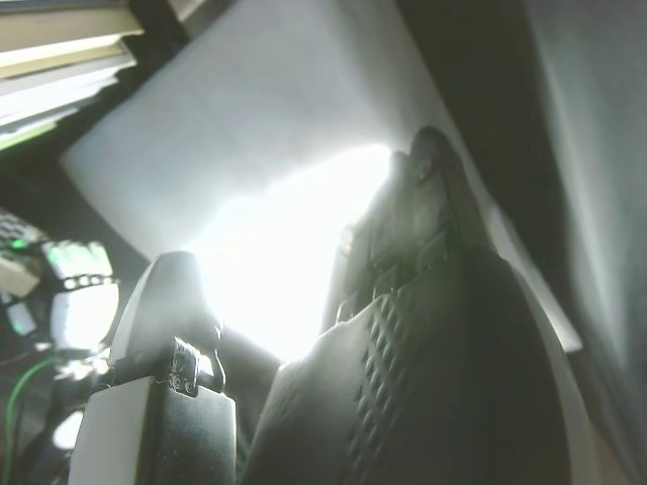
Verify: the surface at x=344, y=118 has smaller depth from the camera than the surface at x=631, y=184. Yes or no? No.
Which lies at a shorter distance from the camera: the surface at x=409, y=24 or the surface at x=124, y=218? The surface at x=409, y=24.
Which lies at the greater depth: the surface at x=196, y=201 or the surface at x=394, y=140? The surface at x=196, y=201.
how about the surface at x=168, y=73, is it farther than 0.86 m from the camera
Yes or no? No.
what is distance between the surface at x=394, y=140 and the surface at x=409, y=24 0.127 m.
